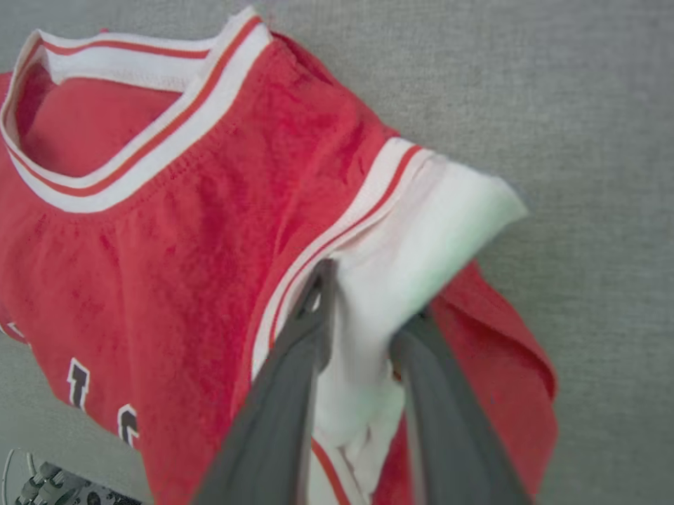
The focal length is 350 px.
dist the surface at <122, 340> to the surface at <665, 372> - 21cm
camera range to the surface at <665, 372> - 10cm
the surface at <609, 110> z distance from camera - 11cm
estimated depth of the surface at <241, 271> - 14cm
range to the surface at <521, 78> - 12cm
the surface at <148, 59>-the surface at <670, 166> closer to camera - the surface at <670, 166>
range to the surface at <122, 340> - 15cm
